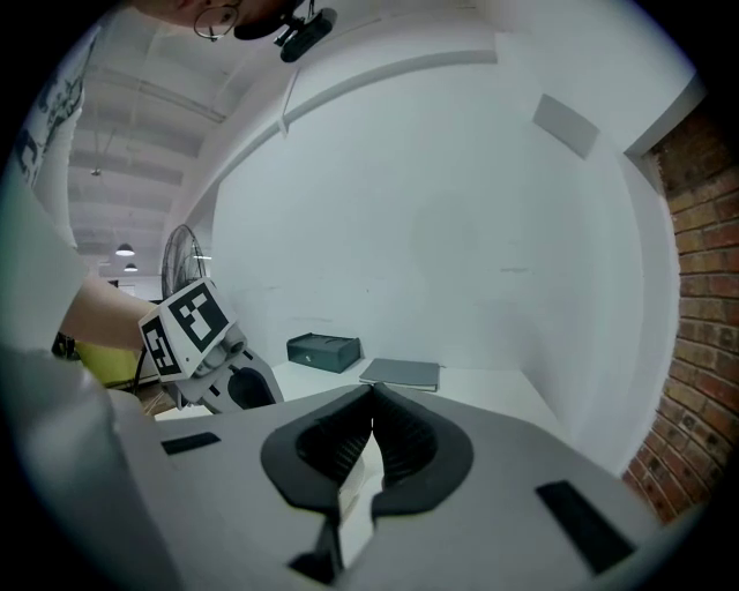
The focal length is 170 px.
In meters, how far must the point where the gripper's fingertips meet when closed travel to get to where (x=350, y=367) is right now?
0.54

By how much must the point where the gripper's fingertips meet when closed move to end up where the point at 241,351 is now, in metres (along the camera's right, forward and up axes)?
(-0.153, 0.075, -0.017)

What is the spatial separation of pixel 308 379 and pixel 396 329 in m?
0.34

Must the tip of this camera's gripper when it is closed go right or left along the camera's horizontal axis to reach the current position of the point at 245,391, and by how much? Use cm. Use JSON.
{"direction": "left", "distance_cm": 16.4}

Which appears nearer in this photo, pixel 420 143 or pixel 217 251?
pixel 420 143

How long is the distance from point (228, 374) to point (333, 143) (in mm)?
1011

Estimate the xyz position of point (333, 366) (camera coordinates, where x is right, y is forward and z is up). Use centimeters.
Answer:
(-12.7, 55.7, -24.1)

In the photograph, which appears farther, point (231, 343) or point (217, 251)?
point (217, 251)

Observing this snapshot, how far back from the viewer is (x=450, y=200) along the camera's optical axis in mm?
517

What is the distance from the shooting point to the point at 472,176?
18.90 inches

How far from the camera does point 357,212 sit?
2.155 ft

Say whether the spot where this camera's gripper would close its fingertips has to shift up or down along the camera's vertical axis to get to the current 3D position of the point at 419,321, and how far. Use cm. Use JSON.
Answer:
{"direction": "down", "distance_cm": 3.7}

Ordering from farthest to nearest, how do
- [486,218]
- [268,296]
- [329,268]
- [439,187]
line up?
[268,296] → [329,268] → [439,187] → [486,218]

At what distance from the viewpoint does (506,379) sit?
41.4 cm

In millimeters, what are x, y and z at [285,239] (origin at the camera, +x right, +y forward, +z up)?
(-442, 832, 291)

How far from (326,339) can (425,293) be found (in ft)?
1.40

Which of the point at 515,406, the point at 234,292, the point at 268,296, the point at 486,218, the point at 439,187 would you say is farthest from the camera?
the point at 234,292

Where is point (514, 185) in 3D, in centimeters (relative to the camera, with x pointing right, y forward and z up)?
(48.3, 42.7, 37.0)

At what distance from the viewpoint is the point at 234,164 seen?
3.696 ft

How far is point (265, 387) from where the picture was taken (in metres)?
0.20

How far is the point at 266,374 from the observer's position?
206 millimetres

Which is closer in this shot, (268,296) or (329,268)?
(329,268)

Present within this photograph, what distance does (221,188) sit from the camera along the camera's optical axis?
1269 mm

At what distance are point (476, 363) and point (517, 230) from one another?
45.2cm

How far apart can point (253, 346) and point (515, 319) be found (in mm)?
1391

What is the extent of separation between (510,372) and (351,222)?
0.79 meters

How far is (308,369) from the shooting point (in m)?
0.58
